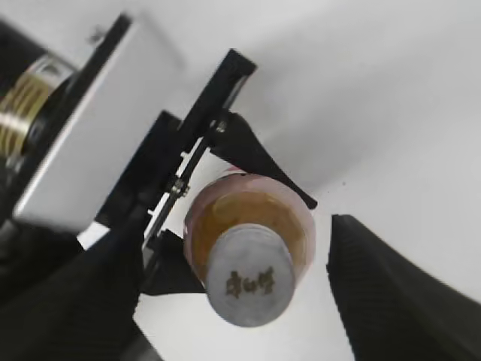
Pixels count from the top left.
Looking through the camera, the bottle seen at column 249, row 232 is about 117 millimetres away.
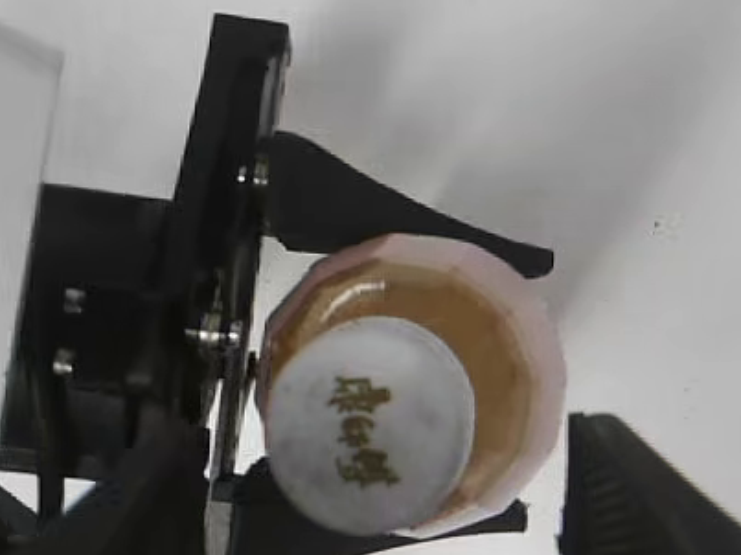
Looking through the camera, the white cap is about 117 millimetres away.
